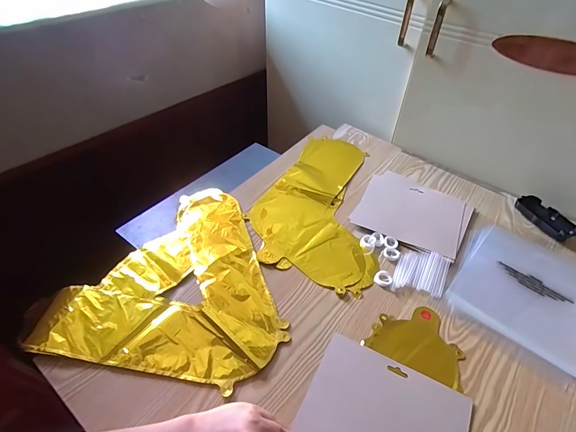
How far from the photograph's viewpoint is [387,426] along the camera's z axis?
44.0 centimetres

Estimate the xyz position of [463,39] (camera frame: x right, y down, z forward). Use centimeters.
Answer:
(33.2, -33.5, 65.5)

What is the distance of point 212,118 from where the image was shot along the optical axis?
1209 millimetres

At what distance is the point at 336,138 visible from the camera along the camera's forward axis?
2.887 ft

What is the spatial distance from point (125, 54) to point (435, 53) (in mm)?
740

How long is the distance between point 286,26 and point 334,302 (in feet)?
2.772

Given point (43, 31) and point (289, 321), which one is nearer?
point (289, 321)

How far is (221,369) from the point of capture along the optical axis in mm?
465

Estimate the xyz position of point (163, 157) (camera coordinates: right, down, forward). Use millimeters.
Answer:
(-398, -187, 1101)

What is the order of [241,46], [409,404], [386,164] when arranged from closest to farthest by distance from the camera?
1. [409,404]
2. [386,164]
3. [241,46]

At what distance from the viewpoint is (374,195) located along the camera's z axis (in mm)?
725

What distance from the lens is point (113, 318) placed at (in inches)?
20.56

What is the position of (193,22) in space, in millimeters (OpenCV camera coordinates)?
(-281, -575, 1024)

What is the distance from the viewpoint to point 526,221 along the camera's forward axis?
0.695 m

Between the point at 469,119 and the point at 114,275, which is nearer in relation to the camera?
the point at 114,275

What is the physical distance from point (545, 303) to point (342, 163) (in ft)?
1.516

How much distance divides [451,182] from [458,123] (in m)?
0.128

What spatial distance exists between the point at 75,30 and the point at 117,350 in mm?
656

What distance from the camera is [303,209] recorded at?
0.698m

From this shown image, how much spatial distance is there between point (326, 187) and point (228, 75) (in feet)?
2.277

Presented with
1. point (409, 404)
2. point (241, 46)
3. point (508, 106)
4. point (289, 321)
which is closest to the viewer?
point (409, 404)

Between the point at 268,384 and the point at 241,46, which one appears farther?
the point at 241,46

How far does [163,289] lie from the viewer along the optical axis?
54.9cm
